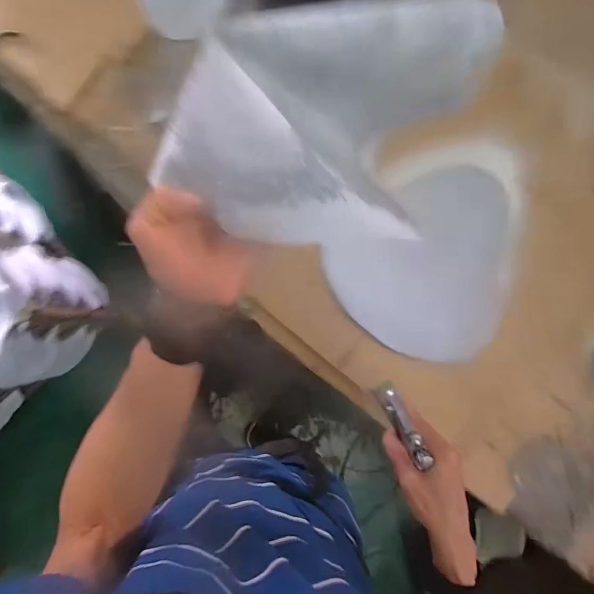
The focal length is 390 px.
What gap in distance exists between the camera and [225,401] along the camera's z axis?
142.0cm

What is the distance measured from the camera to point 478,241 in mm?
666

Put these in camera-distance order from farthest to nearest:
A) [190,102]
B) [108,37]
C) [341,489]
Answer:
[108,37] > [341,489] > [190,102]

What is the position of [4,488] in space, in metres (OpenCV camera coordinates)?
(-1.089, 0.714, 1.408)

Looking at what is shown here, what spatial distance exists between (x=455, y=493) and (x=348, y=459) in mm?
1125

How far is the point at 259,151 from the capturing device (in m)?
0.264

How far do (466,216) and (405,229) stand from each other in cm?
10.5

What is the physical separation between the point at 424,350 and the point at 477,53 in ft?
1.801

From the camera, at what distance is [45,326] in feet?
3.167

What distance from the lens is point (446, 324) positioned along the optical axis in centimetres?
73.0

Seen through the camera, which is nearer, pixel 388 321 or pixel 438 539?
pixel 438 539

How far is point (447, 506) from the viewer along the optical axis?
16.24 inches

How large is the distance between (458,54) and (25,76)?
76.8 centimetres

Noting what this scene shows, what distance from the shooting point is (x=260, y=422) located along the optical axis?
4.806ft

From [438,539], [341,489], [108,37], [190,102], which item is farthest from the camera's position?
[108,37]

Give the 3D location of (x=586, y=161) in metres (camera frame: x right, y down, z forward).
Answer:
(0.559, -0.261, 0.773)

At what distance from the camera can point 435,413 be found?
750 mm

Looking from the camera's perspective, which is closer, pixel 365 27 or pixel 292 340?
pixel 365 27

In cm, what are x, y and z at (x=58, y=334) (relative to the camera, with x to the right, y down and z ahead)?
(-65.8, 10.4, 106.1)

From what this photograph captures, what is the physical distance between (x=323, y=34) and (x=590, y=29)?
0.707 m

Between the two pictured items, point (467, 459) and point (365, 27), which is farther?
point (467, 459)

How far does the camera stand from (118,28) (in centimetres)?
67.9

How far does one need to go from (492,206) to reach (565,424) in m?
0.453
